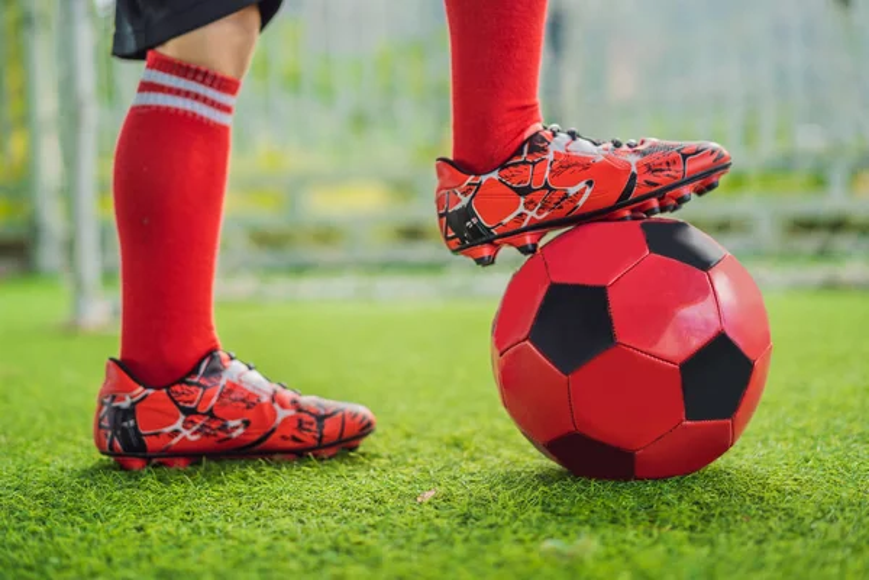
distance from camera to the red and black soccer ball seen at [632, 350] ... 101 centimeters
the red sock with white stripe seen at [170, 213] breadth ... 9 centimeters
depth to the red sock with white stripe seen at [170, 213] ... 111 centimeters
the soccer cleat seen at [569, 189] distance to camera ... 107 centimeters
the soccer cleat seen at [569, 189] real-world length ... 24 centimeters
